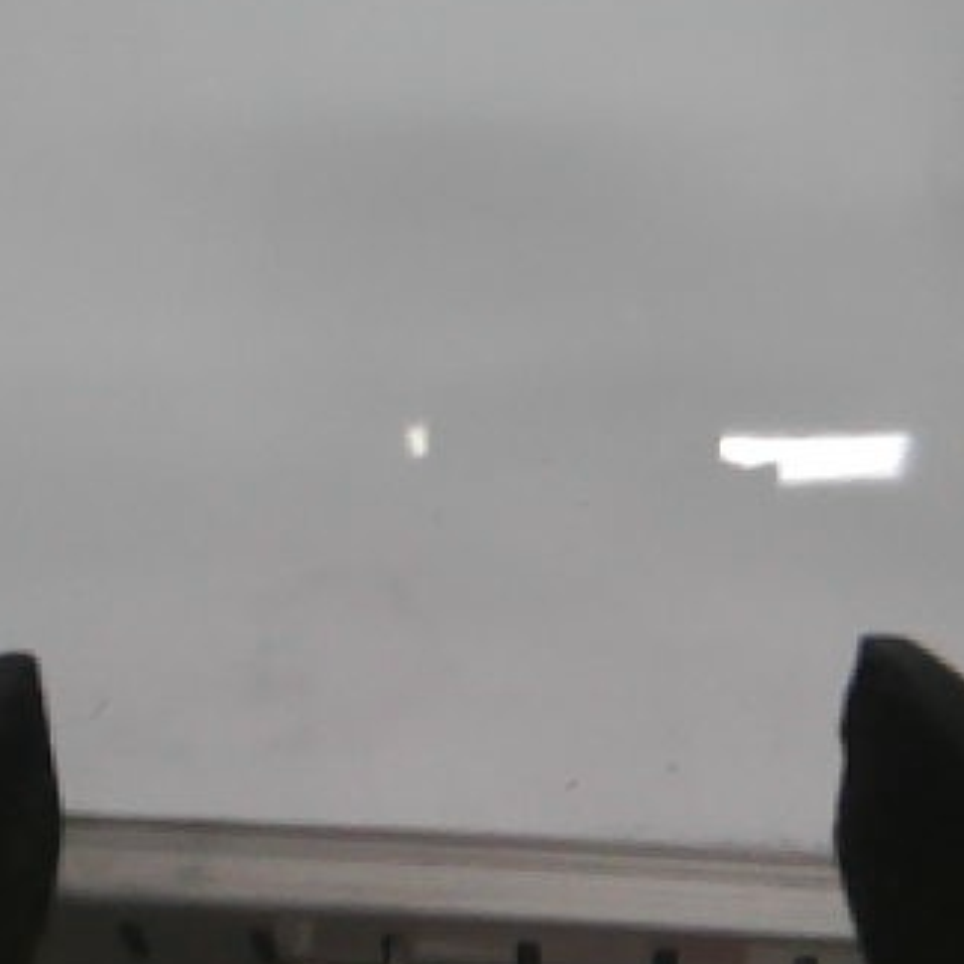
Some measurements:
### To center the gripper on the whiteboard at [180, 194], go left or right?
Left, I think.

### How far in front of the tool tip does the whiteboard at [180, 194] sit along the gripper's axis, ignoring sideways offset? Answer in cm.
The whiteboard at [180, 194]: 22.1 cm.

